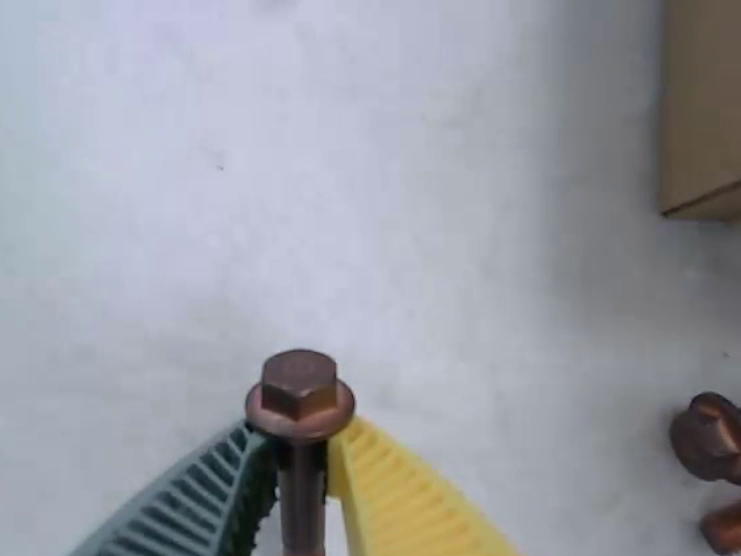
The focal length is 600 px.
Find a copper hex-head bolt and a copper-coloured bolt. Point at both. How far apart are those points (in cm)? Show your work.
Copper hex-head bolt: at (707, 430), depth ≈ 14.3 cm
Copper-coloured bolt: at (721, 526), depth ≈ 14.6 cm
Offset in the image plane ≈ 2.5 cm
Depth offset = 14.6 - 14.3 = 0.3 cm
Straight-line distance = sqrt(offset in the image plane^2 + depth offset^2) = sqrt(2.5^2 + 0.3^2) = 2.5 cm
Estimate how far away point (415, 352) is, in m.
0.161
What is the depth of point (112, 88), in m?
0.176
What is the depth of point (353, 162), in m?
0.166
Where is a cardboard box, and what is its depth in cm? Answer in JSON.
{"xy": [685, 196], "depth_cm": 14.3}
